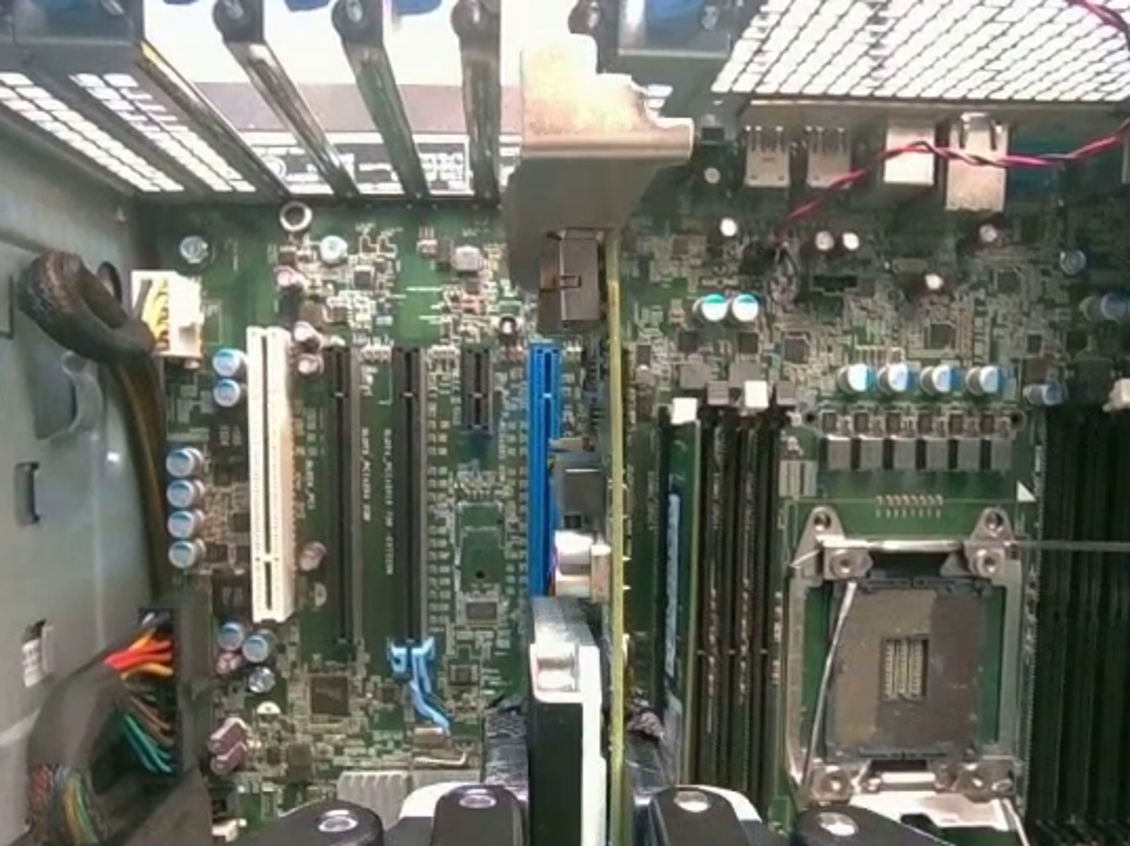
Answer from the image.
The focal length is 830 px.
### For the processor socket, is its width over 0.05 meters?
Yep.

### Which is closest to the camera between the processor socket and the gpu?
gpu

### Camera distance of the motherboard in meters? Number only.
0.254

